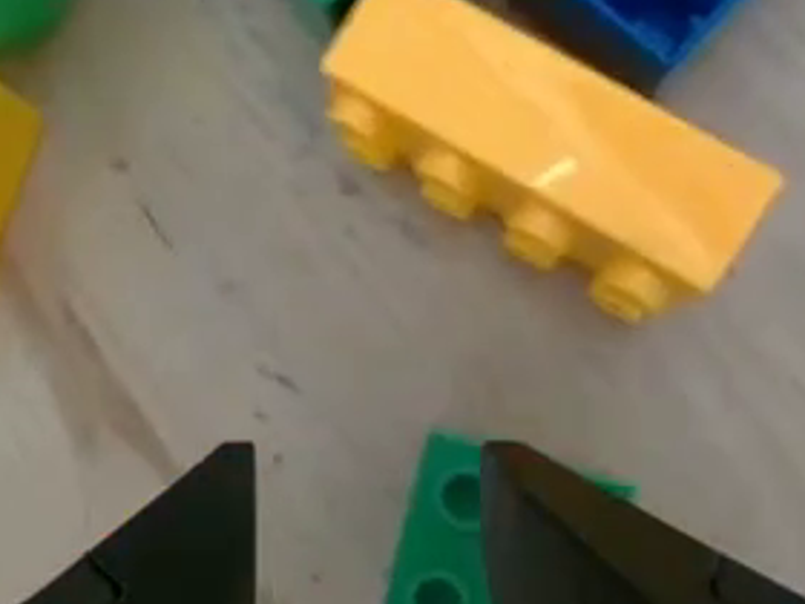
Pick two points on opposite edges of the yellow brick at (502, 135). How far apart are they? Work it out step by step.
Physical span ≈ 6.4 cm
Opposite edges: (334, 41), (732, 265)
Apparent span = sqrt((732 - 334)^2 + (265 - 41)^2) = 457 px
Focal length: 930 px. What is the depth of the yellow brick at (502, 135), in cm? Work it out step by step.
Depth = focal length * physical span / apparent span = 930 * 6.4 / 457 = 13.0 cm
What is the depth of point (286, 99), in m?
0.169
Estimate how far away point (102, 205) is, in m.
0.175
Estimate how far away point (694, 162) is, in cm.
12.5
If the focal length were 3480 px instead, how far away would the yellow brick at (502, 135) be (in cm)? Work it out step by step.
Depth = focal length * physical span / apparent span = 3480 * 6.4 / 457 = 48.7 cm
